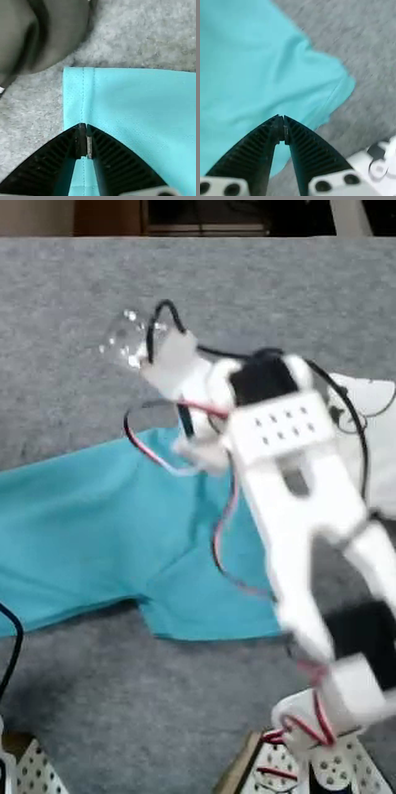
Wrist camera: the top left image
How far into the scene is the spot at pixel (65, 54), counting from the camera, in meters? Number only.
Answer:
0.122
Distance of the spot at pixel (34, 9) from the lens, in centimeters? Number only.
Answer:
10.2
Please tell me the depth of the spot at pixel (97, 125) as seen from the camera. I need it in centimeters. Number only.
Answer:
14.4
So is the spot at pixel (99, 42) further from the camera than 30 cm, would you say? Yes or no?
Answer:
no
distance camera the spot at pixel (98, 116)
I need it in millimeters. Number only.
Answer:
143
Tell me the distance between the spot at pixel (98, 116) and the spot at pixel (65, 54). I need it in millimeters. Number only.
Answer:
46
